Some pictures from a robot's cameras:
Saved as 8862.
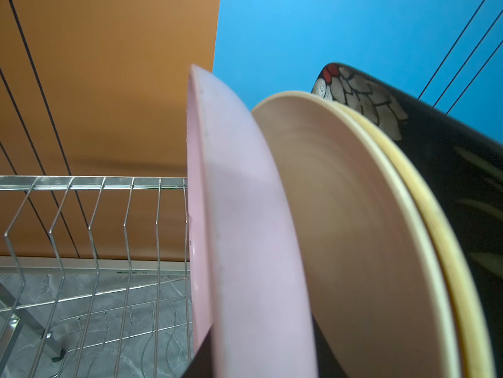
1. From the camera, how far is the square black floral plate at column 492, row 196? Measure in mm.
74
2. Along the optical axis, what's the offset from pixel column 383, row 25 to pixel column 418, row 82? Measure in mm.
50
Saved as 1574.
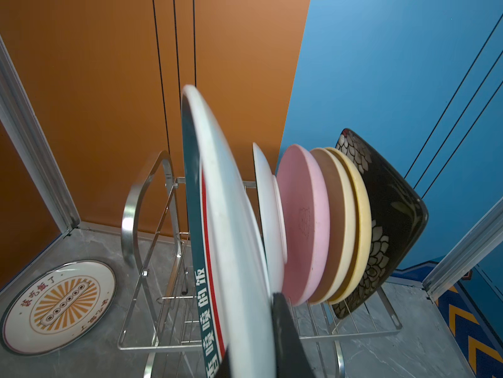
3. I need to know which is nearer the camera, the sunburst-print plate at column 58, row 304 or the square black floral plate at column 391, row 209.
square black floral plate
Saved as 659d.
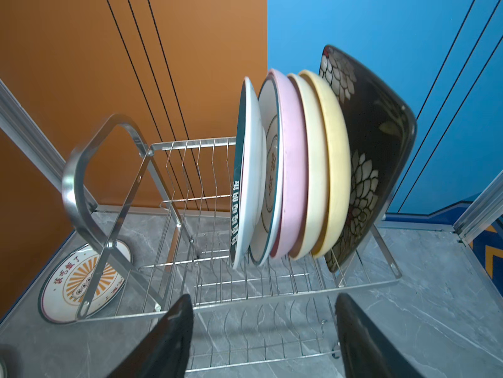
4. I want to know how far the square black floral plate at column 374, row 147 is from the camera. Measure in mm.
186
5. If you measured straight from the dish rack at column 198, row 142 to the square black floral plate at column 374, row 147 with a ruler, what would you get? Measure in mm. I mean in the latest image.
278
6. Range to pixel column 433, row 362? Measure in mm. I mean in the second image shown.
505
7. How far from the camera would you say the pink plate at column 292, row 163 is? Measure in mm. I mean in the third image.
159
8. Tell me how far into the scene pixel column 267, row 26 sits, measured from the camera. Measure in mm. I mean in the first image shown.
251
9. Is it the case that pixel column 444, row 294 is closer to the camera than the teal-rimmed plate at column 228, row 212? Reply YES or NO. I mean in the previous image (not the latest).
NO
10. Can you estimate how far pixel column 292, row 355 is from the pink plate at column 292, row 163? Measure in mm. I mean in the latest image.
430
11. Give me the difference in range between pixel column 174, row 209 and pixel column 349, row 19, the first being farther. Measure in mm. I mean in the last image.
109
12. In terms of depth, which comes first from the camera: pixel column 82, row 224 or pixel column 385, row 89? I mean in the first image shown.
pixel column 385, row 89
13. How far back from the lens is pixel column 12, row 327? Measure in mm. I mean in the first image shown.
258
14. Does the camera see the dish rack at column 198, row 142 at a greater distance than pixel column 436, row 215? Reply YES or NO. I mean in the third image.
NO
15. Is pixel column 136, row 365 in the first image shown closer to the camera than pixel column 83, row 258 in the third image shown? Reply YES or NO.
YES
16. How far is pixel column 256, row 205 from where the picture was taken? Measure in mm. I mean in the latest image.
173
